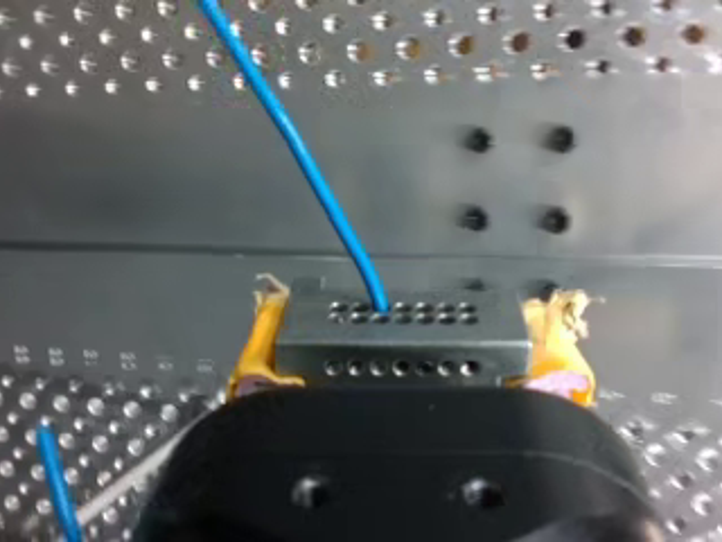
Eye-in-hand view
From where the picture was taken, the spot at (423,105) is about 263 mm away.
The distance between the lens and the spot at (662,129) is 240 mm.
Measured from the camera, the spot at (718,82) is 231 mm away.
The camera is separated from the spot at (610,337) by 262 mm.
